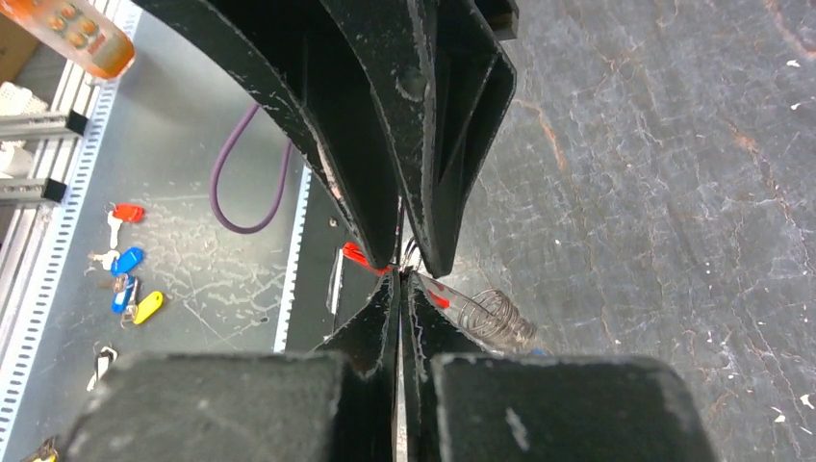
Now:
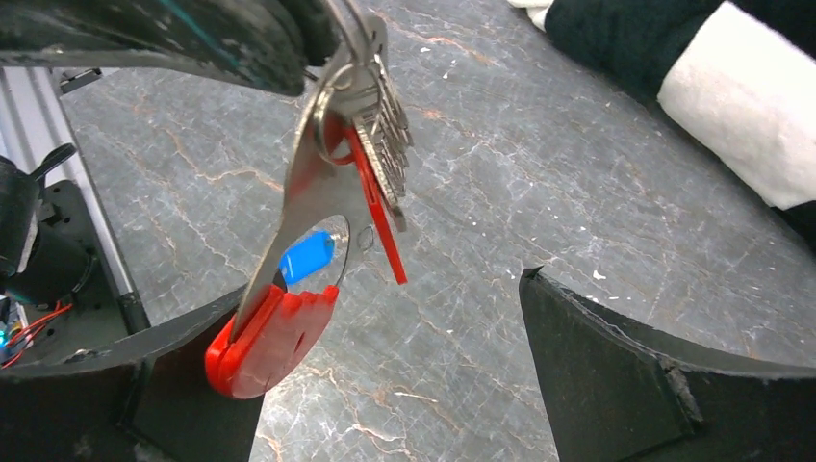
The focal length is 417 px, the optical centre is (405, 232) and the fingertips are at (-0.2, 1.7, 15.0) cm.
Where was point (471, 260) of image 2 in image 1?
[680, 300]
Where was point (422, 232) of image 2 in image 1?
[652, 248]
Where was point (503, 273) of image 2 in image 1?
[701, 331]
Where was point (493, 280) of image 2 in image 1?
[686, 330]
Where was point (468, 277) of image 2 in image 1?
[665, 312]
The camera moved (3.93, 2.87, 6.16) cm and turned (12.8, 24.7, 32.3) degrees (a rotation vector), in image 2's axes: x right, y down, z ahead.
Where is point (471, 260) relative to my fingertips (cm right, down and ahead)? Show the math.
Match in image 1: (680, 300)
Lens distortion: small, but there's too little parallax to triangulate reliably
Depth by eye: about 37.6 cm
Right of the camera = (x - centre x) * depth / focal length = (471 - 405) * 37.6 / 417 = 6.0 cm
Down from the camera = (y - centre y) * depth / focal length = (260 - 232) * 37.6 / 417 = 2.5 cm
From the fingertips = (right, down, depth) - fingertips = (6.0, 2.5, 37.6) - (-0.2, 1.7, 15.0) = (6.2, 0.8, 22.6) cm
Between the fingers? no
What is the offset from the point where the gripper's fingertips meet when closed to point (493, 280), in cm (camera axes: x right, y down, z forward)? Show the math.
Match in image 1: (686, 330)
Lens distortion: small, but there's too little parallax to triangulate reliably
Depth by eye: about 36.7 cm
Right of the camera = (x - centre x) * depth / focal length = (493 - 405) * 36.7 / 417 = 7.7 cm
Down from the camera = (y - centre y) * depth / focal length = (280 - 232) * 36.7 / 417 = 4.2 cm
From the fingertips = (right, down, depth) - fingertips = (7.7, 4.2, 36.7) - (-0.2, 1.7, 15.0) = (7.9, 2.5, 21.7) cm
Between the fingers? no
